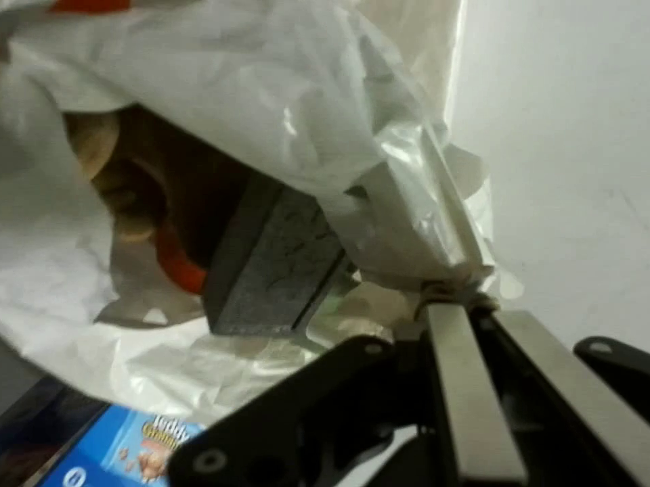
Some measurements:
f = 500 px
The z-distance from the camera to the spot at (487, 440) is 7.8cm.
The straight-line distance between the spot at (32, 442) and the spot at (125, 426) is 7.8cm.
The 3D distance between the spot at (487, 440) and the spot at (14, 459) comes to 47.5cm.
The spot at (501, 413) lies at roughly 8.7cm from the camera.
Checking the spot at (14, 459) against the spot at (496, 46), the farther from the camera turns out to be the spot at (14, 459).
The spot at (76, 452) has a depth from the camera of 40.9cm.
